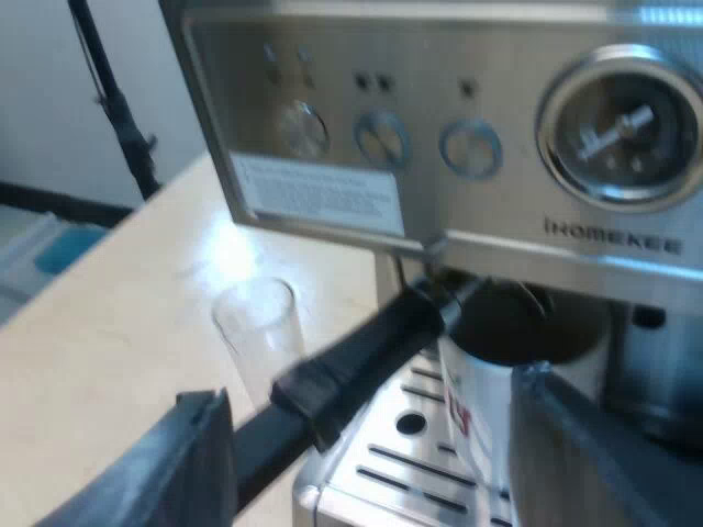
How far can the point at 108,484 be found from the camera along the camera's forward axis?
0.274 ft

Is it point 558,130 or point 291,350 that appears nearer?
point 558,130

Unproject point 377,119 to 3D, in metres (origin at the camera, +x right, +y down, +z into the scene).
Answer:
(0.005, -0.050, 0.213)

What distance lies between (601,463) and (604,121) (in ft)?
0.412

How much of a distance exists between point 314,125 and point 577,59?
88 mm

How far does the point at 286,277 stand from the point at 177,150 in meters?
1.005

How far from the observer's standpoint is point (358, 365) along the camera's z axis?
0.812 feet

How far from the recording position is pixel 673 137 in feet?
0.581

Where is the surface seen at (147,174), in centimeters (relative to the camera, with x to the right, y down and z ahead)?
(-42.7, -20.4, 134.9)

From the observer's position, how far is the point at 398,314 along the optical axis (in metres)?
0.264

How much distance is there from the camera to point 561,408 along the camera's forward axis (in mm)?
98

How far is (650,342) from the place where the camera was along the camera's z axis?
35.1cm

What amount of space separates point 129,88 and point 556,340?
1.365 metres

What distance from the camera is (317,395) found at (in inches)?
9.38

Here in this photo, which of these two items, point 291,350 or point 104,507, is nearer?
point 104,507

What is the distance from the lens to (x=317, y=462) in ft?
1.283

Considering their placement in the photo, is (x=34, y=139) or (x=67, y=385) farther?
(x=34, y=139)

